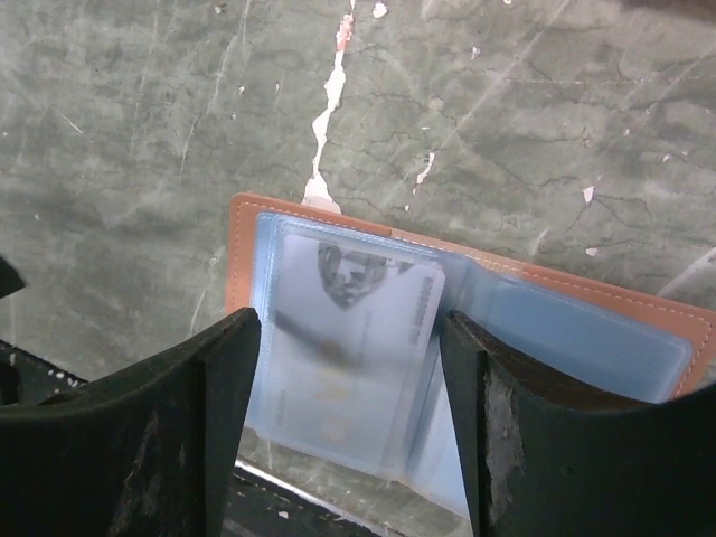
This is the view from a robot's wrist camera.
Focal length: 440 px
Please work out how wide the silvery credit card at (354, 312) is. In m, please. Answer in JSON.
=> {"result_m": 0.056}
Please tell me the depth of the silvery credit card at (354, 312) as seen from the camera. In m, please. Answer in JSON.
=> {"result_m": 0.149}
